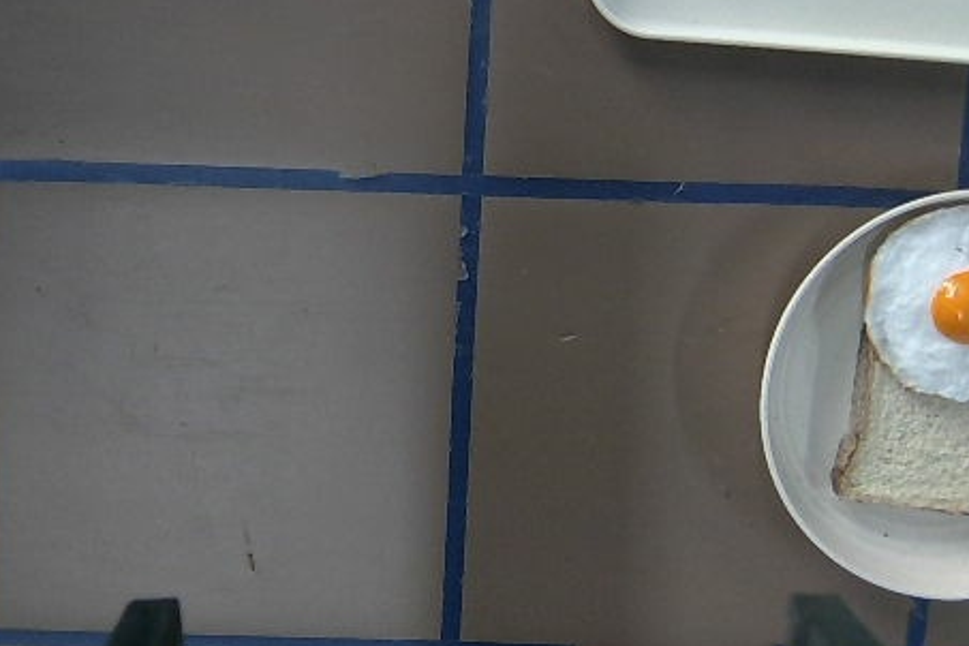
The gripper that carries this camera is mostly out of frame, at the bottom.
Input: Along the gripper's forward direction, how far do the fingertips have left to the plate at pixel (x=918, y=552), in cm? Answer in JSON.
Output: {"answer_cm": 32.7}
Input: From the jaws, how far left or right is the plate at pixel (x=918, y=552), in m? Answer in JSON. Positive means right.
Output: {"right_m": 0.246}
